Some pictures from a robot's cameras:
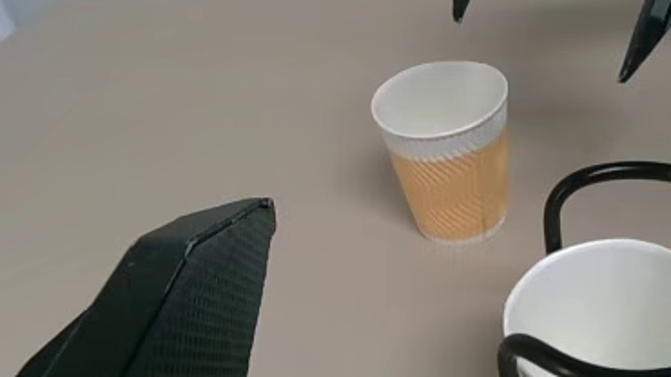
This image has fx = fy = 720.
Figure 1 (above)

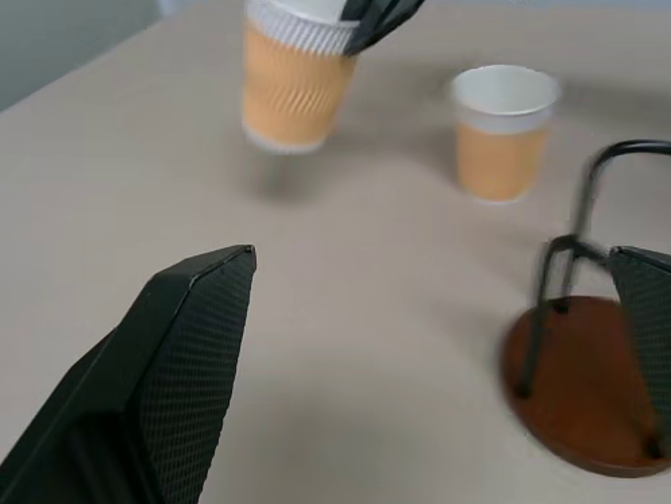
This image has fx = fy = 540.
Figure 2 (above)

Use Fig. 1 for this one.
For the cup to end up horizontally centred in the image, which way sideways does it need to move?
Left
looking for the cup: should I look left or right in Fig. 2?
Right
